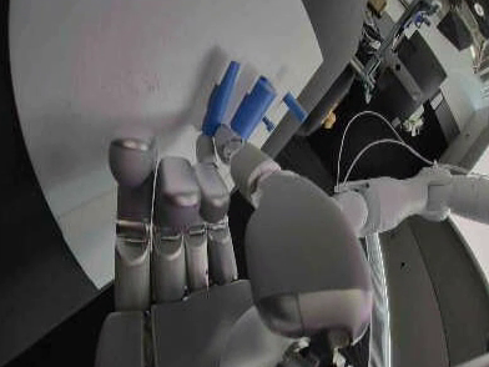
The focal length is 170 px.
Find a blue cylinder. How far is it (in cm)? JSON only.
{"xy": [256, 104], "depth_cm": 14.2}
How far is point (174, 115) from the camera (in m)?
0.12
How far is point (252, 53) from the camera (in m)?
0.13
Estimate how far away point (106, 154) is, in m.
0.10
